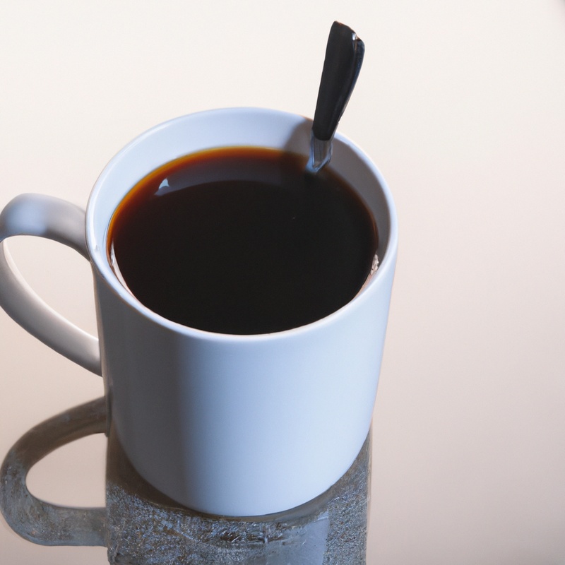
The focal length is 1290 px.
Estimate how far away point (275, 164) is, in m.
0.388
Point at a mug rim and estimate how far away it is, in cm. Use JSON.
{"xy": [183, 329], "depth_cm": 31.3}
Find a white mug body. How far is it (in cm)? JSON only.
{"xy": [233, 380], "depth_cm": 32.3}
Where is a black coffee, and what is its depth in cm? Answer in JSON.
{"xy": [242, 241], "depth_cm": 37.7}
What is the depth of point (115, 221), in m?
0.363
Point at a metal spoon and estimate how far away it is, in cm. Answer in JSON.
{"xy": [334, 91], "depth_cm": 36.1}
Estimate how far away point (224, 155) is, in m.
0.388
